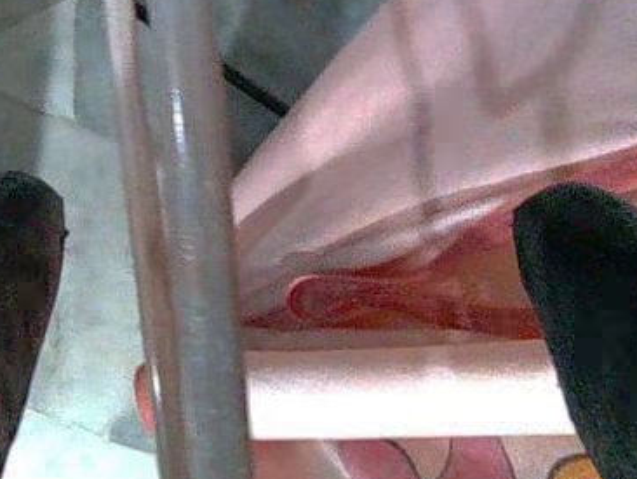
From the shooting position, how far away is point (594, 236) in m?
0.090

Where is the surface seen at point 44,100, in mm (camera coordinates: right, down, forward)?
(-325, -164, 798)

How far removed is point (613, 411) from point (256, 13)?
87.9cm

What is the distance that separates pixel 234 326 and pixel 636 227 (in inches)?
1.94

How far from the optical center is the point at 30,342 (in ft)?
0.288

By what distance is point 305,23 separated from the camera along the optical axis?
922mm

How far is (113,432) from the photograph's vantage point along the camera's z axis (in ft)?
2.439

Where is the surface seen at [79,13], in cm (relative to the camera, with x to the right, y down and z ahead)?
(-29.4, -27.7, 82.2)

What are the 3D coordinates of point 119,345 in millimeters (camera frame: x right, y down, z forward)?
(-216, 115, 761)

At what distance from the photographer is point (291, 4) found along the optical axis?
92.0cm

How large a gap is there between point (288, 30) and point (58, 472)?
1.934 feet

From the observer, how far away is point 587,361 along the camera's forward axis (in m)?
0.091

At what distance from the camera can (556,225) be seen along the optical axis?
9.7cm

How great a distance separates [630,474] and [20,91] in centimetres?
82.8

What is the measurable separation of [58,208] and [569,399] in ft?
0.240

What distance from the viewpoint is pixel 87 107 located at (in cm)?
81.4

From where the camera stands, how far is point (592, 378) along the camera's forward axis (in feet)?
0.299
